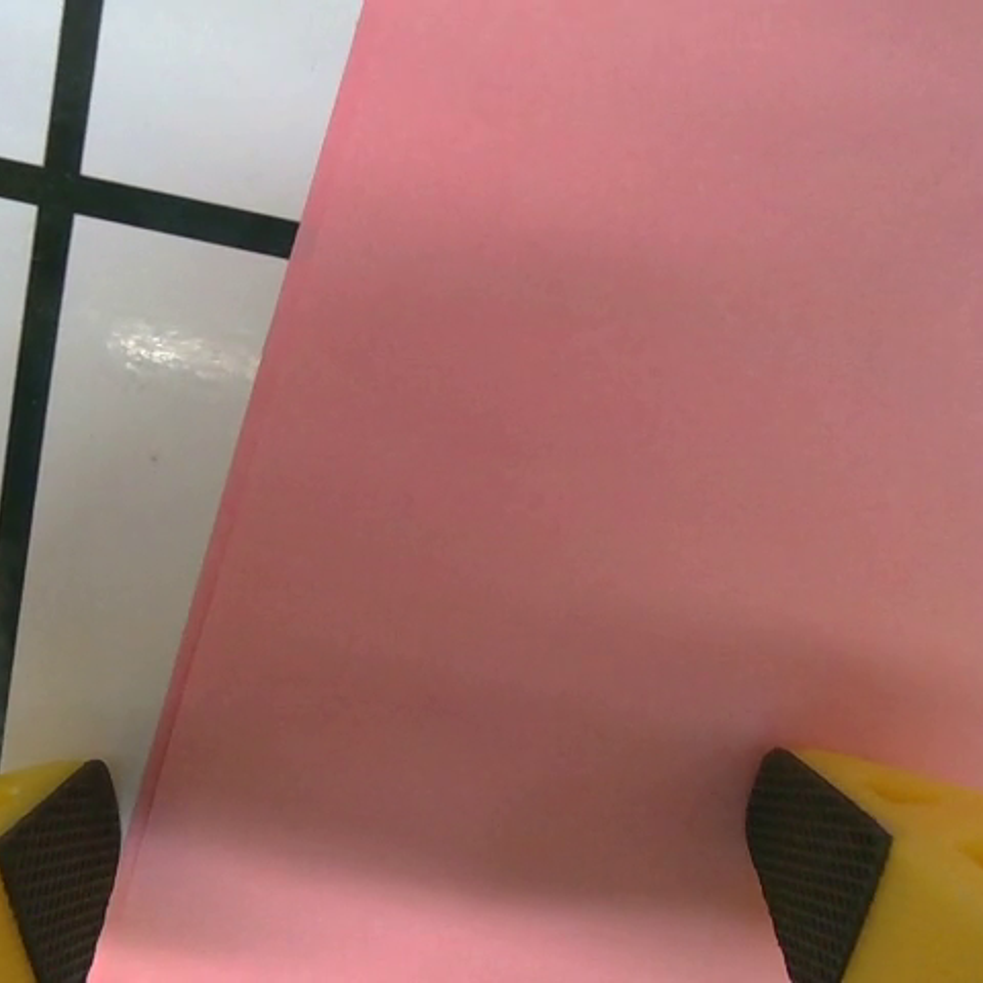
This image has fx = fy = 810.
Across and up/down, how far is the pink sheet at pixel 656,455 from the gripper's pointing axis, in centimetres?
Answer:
2.4 centimetres to the right, 3.8 centimetres up.
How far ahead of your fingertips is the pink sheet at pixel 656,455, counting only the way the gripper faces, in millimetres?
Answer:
About 13 millimetres.
